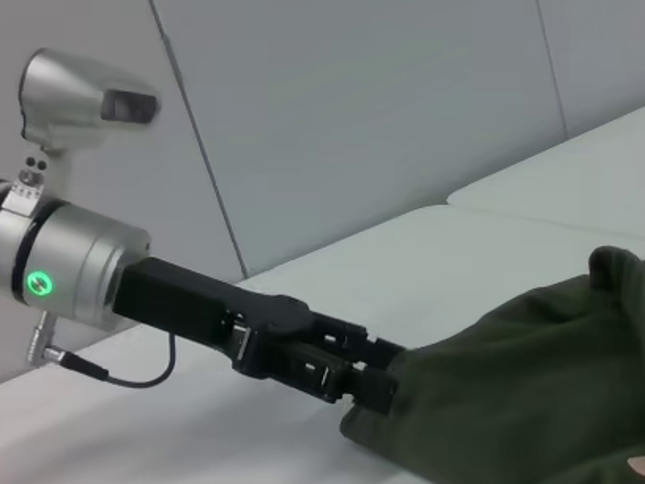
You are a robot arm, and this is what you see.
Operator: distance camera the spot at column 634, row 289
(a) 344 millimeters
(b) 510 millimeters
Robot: b
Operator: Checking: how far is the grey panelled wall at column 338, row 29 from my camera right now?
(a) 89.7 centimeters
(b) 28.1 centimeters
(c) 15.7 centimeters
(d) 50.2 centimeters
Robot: a
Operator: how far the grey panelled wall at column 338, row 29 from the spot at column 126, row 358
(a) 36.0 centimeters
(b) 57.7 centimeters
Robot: a
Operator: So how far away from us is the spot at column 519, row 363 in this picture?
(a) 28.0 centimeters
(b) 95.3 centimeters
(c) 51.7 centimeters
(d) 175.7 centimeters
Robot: c
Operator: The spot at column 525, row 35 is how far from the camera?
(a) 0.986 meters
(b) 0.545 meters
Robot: a
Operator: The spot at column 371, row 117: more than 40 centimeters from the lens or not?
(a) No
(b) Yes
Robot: b
